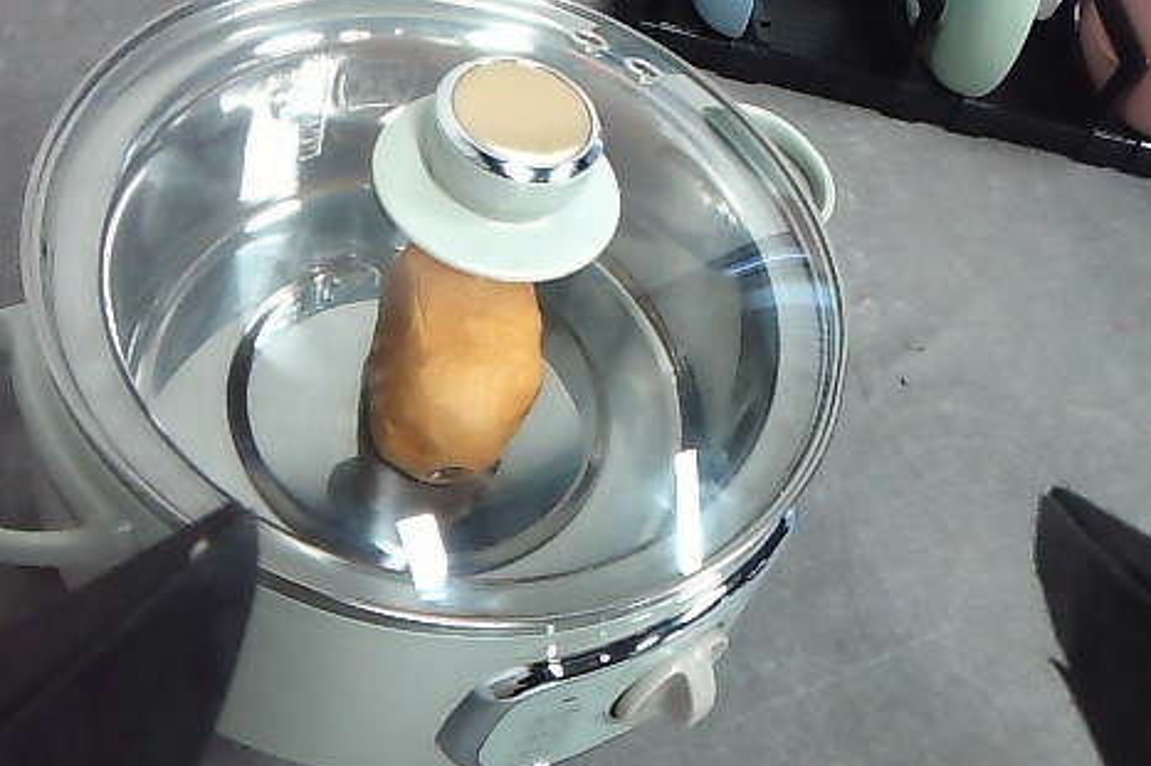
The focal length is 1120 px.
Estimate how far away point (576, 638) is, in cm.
28.5
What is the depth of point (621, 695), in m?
0.316
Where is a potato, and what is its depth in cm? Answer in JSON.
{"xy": [453, 369], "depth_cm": 35.5}
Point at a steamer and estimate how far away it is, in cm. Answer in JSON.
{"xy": [339, 656], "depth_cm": 27.6}
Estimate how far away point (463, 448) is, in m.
0.360
